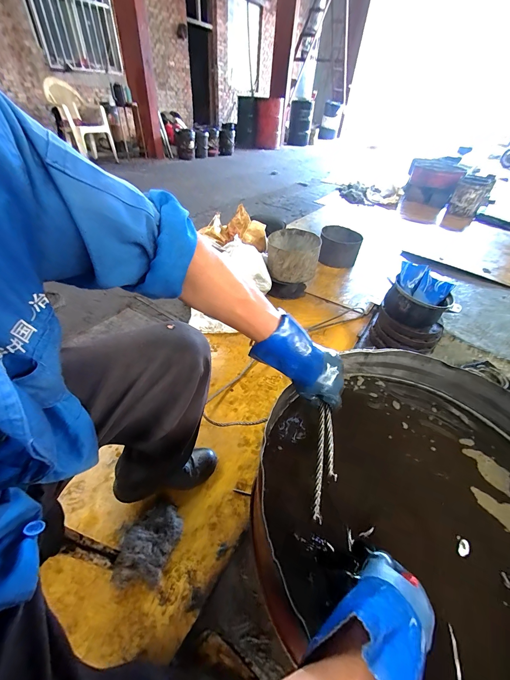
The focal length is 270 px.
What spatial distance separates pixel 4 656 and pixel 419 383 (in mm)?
783

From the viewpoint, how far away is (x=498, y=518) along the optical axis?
0.449 metres

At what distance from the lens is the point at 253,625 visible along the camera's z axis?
1.867 feet

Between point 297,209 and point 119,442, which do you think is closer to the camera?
point 119,442

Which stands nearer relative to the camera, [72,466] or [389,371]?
[72,466]

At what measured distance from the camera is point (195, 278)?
36.2 cm

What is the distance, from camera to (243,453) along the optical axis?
0.869m

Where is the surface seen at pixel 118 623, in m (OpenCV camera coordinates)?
(-0.292, 0.609, 0.584)

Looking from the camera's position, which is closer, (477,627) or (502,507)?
(477,627)

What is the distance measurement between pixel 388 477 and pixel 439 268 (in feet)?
6.076

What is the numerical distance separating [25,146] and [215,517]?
2.679ft

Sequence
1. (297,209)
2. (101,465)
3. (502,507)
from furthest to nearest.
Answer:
1. (297,209)
2. (101,465)
3. (502,507)

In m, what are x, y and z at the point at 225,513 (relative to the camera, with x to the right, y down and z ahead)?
(-0.080, 0.472, 0.742)

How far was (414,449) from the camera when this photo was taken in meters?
0.539

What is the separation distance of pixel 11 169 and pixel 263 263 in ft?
4.276

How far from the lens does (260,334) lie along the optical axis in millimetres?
430

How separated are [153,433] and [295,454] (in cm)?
27.1

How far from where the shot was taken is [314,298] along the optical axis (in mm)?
1592

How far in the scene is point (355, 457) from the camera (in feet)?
1.675

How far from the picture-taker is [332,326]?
142.1cm

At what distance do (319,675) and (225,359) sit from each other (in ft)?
3.222

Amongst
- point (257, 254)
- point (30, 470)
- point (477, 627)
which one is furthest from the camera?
point (257, 254)

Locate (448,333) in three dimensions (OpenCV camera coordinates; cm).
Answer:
(94.4, -3.1, 133.0)
